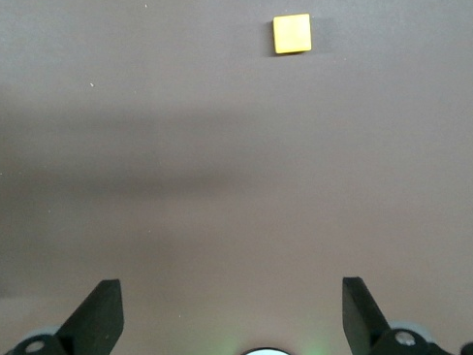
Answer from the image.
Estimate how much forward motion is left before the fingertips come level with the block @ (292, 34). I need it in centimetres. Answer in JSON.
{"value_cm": 39.2}
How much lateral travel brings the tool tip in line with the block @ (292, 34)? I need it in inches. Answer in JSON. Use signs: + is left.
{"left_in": -2.5}
